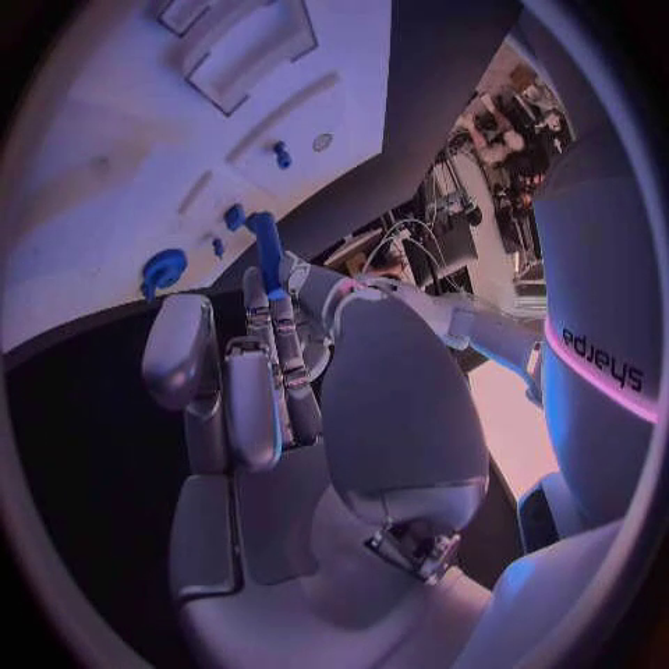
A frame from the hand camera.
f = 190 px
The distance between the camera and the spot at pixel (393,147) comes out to 0.237 metres.
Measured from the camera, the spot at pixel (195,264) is 0.242 metres away.
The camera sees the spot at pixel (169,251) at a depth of 0.169 metres.
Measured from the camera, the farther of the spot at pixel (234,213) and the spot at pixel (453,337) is the spot at pixel (453,337).
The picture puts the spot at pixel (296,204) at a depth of 0.273 metres.
